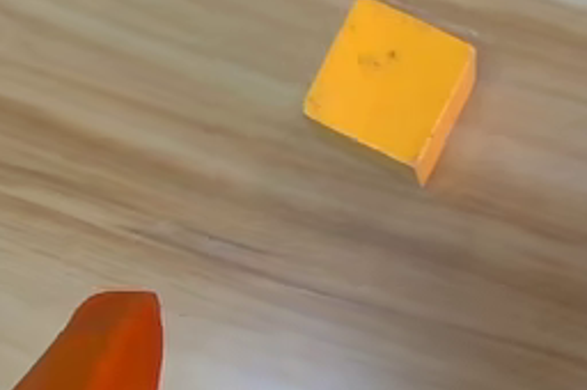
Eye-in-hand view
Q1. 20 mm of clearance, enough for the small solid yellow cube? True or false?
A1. false

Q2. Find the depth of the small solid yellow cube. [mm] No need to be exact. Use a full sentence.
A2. The photo places the small solid yellow cube at a depth of 264 mm.

